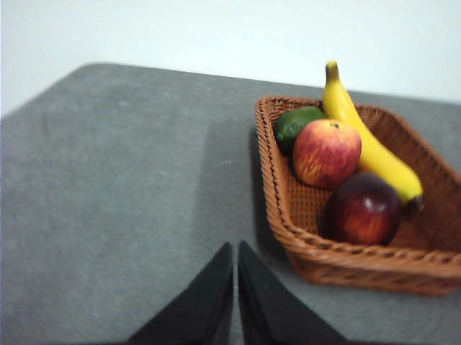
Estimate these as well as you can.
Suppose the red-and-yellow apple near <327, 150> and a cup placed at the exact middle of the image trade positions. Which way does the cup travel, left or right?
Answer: right
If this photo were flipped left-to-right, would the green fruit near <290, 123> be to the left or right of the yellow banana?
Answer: right
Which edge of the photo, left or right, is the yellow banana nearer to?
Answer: right
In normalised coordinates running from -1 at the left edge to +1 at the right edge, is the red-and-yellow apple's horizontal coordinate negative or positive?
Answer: positive
